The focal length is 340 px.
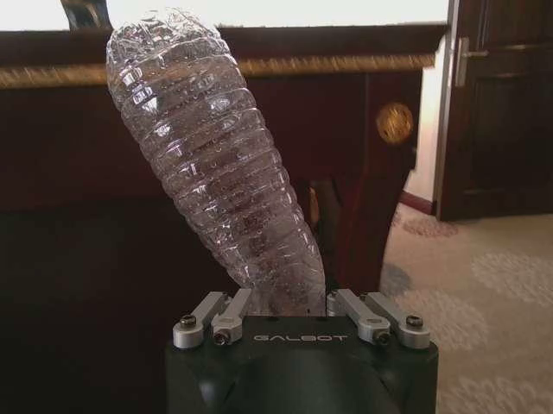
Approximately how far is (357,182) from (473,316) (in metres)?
1.007

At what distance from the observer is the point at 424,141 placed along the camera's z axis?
6.698 ft

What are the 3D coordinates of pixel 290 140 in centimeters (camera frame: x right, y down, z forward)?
(1.9, -7.5, 36.6)

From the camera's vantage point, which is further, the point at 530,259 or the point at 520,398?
the point at 530,259

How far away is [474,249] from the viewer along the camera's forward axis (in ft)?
5.304

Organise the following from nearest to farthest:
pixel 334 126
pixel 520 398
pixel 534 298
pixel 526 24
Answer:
pixel 334 126 → pixel 520 398 → pixel 534 298 → pixel 526 24

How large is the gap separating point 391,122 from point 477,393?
0.844m

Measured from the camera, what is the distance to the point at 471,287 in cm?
131.3

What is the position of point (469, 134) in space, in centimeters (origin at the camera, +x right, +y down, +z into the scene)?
(107.6, -40.5, 183.6)

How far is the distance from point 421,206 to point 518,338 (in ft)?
3.982

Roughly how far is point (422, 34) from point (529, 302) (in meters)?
1.246

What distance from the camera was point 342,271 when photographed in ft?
1.676

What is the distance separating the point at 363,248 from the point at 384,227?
4.4cm

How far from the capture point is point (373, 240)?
487 millimetres

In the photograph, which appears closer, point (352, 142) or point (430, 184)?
point (352, 142)

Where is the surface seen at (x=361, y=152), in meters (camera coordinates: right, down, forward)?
(0.101, -0.065, 0.386)

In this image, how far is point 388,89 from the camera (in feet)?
1.198

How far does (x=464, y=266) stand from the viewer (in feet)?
4.823

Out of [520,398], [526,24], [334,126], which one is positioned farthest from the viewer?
[526,24]

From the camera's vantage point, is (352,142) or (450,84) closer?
(352,142)

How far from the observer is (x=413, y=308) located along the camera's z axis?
1.203 m

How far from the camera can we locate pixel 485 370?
927 millimetres

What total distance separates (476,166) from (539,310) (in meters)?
0.974
